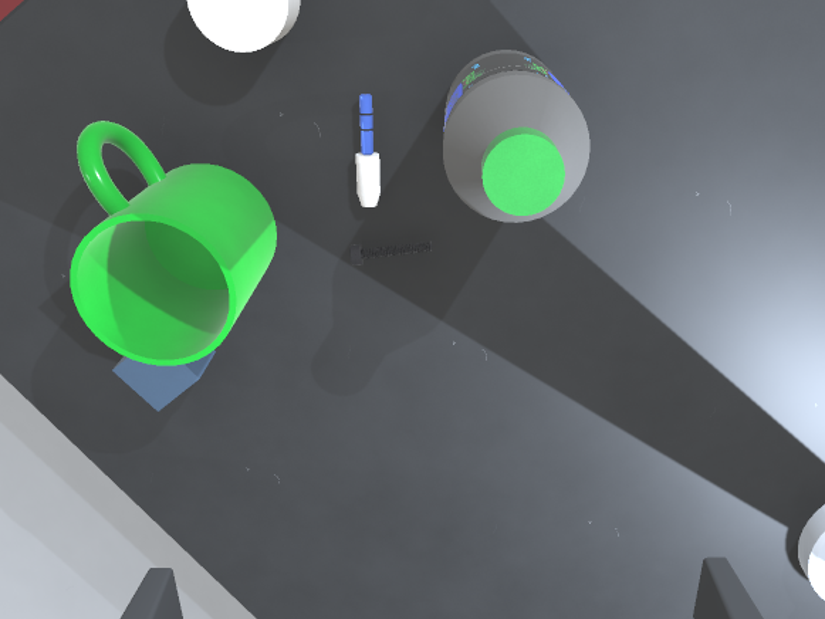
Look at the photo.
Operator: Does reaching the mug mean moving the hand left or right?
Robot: left
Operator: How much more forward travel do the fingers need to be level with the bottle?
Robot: 162 millimetres
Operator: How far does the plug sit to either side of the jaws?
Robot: left 34 millimetres
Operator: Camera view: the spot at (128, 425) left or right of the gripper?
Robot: left
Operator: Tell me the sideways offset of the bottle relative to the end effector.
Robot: right 28 millimetres
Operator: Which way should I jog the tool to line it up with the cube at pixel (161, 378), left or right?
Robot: left
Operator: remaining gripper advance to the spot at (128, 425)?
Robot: 293 millimetres
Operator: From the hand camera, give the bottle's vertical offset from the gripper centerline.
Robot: up 56 millimetres
